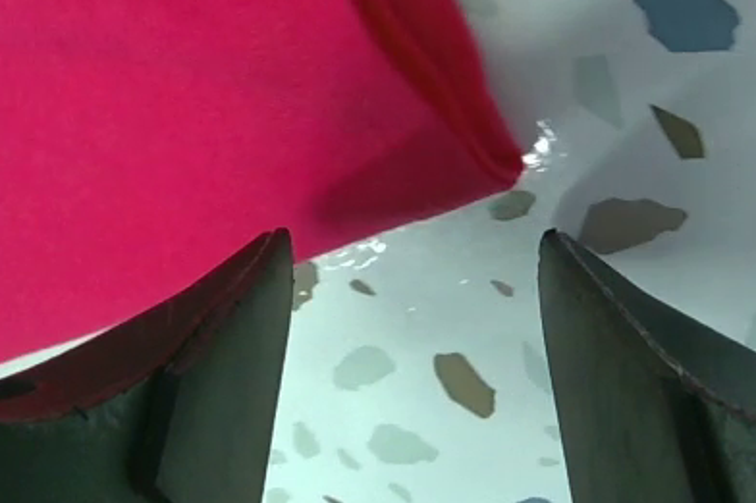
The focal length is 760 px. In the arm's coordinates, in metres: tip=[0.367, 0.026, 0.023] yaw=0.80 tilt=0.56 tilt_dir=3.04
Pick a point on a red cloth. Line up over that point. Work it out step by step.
Red cloth: at (124, 22)
Where the gripper would land: (437, 219)
Gap right in the picture ≈ -0.069 m
Gap up in the picture ≈ 0.038 m
Picture right, in the arm's axes = (cos(yaw), sin(yaw)) = (cos(0.80), sin(0.80)) = (0.697, 0.717)
Picture up, in the arm's axes = (-sin(yaw), cos(yaw)) = (-0.717, 0.697)
Move = gap right · picture right + gap up · picture up = -0.069 · (0.697, 0.717) + 0.038 · (-0.717, 0.697) = (-0.075, -0.023) m
New position = tip + move = (0.367, 0.026) + (-0.075, -0.023) = (0.292, 0.003) m
Length of the move = √((-0.075)² + (-0.023)²) = 0.078 m
Lined up before the move (within 0.02 m)? 0.078 ≥ 0.02, so no
